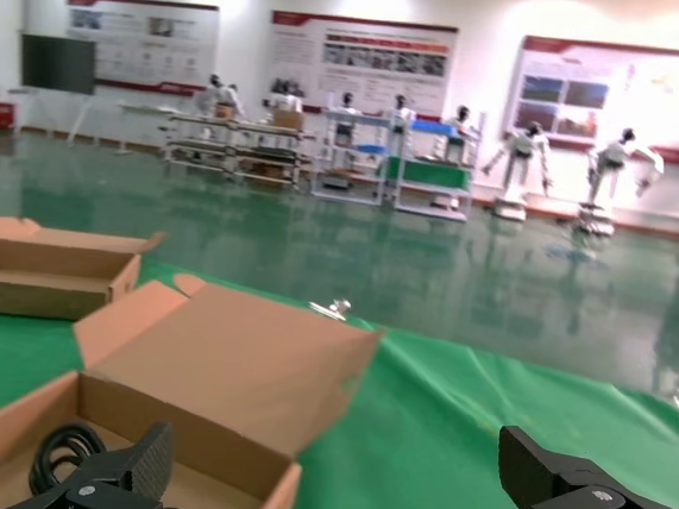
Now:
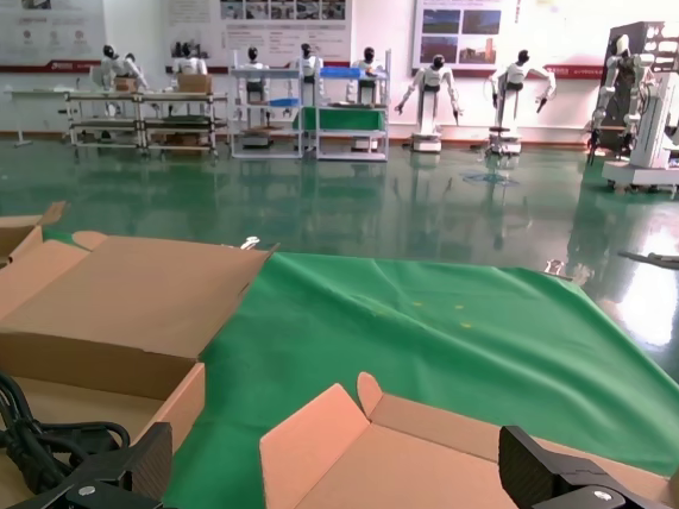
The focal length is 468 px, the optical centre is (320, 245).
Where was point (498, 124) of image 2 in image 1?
[591, 201]
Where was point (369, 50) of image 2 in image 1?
[463, 109]
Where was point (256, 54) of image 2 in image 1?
[350, 98]
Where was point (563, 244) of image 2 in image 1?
[650, 343]
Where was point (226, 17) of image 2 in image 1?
[327, 61]
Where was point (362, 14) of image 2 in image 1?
[460, 73]
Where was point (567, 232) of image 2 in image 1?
[656, 330]
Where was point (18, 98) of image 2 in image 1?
[127, 111]
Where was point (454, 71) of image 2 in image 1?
[550, 141]
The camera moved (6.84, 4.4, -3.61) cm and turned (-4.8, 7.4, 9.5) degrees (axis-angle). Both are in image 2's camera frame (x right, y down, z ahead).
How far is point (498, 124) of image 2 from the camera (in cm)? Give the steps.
Match in image 1: (591, 201)
Lens distortion: small
With the camera's turn undone = (591, 201) rotated by (4.8, -7.4, -9.5) degrees = (506, 128)
Shift in x = 506 - 498 = 8 px, too small to triangulate
Depth by eye ≈ 477.0 cm
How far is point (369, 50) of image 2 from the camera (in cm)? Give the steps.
Match in image 1: (463, 109)
Lens distortion: small
With the camera's turn undone = (463, 109) rotated by (4.8, -7.4, -9.5) degrees = (375, 53)
Shift in x = 375 - 369 = 6 px, too small to triangulate
Depth by eye ≈ 471.1 cm
